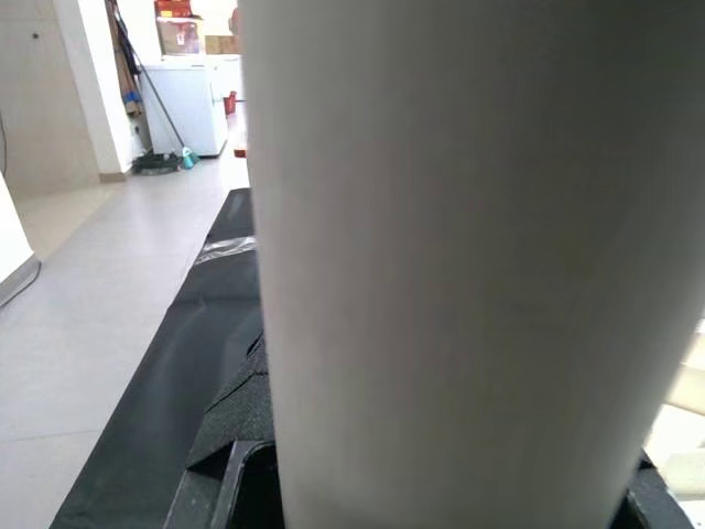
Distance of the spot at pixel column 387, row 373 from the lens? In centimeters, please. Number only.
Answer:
5.2
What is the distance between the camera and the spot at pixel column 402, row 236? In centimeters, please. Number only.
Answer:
4.6
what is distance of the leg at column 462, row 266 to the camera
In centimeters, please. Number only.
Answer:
4.5
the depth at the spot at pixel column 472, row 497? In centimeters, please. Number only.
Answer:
5.7
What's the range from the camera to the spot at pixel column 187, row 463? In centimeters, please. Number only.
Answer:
6.3
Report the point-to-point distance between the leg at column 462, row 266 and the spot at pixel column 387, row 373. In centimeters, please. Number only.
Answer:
1.6
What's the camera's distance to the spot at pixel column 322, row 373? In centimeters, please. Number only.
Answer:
5.5
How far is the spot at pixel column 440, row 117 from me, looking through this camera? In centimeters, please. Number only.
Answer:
4.2
